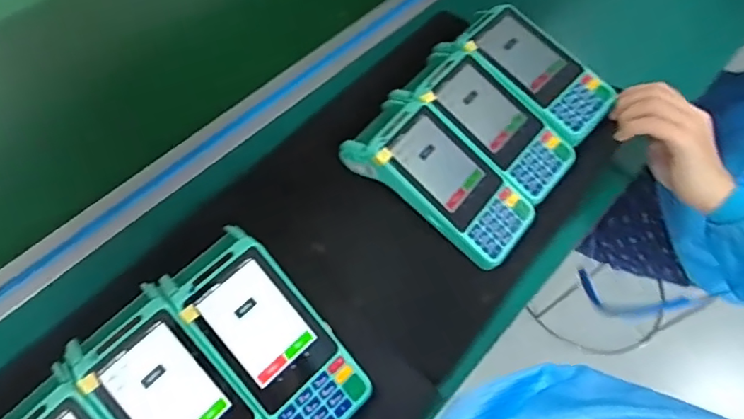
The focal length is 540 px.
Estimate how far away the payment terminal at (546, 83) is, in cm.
53.9
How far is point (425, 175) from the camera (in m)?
0.46
